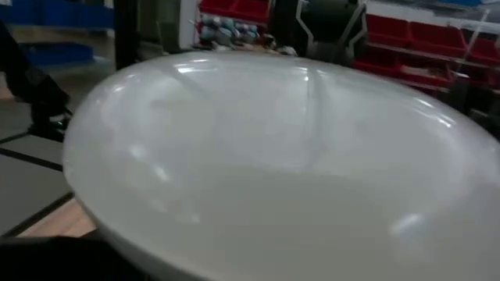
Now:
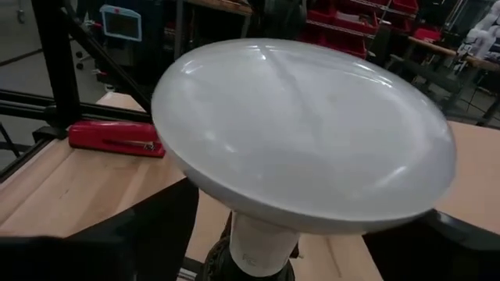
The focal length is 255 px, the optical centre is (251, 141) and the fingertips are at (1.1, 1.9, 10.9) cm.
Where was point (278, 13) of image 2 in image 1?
[320, 54]
